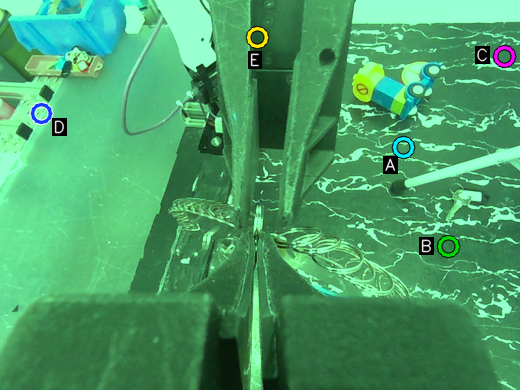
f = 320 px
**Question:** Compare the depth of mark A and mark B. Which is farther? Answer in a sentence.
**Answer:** When mark A and mark B are compared by camera distance, the farther is mark A.

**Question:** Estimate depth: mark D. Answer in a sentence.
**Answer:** The range from the camera to mark D is 74.1 centimetres.

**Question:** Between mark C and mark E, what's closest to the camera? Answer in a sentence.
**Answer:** In the comparison between mark C and mark E, the closer to the camera is mark E.

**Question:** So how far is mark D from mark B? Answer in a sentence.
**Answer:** Taking depth into account, mark D and mark B are 88.0 centimetres apart.

